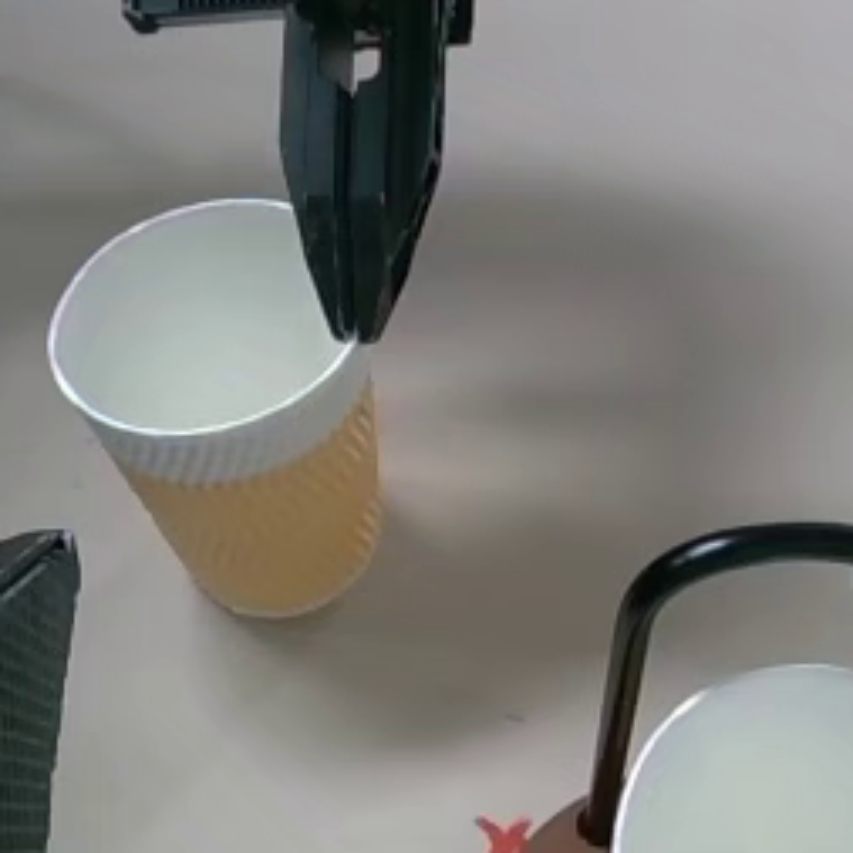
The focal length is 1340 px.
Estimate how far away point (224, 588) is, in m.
0.34
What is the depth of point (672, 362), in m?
0.38
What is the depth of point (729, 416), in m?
0.37
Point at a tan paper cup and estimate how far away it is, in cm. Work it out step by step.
Location: (197, 359)
Opposite edges: (137, 226), (331, 597)
Span in pixels = sqrt((331 - 137)^2 + (597 - 226)^2) = 419 px
Physical span ≈ 10.5 cm
Distance = focal length * physical span / span in pixels = 1340 * 10.5 / 419 = 33.6 cm
